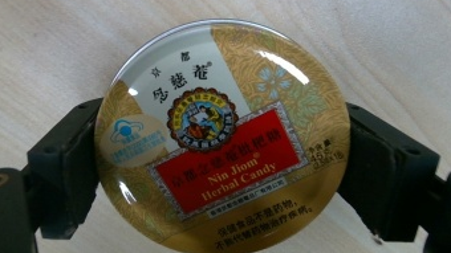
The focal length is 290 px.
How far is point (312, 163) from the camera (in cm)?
7.1
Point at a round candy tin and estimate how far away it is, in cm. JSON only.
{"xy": [222, 141], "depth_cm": 6.8}
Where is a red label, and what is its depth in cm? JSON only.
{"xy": [203, 176], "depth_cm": 7.1}
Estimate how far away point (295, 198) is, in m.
0.073
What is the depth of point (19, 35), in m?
0.095
